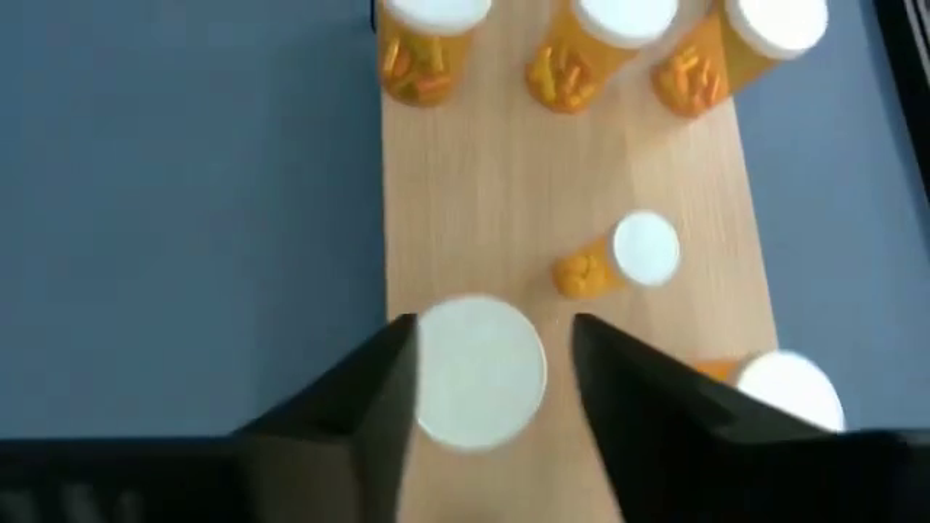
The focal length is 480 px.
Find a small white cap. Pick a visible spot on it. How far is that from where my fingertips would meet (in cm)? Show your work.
Where the fingertips would meet: at (510, 341), depth ≈ 10.9 cm
Small white cap: at (779, 26), depth ≈ 19.8 cm
Forward = object depth - fingertip depth = 19.8 - 10.9 = 8.9 cm
Right of the fingertips ≈ 12.3 cm
Down from the fingertips ≈ -11.7 cm
Distance = sqrt(forward^2 + right^2 + down^2) = sqrt(8.9^2 + 12.3^2 + (-11.7)^2) = 19.2 cm
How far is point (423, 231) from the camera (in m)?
0.22
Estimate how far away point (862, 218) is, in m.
0.32
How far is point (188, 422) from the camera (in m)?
0.22
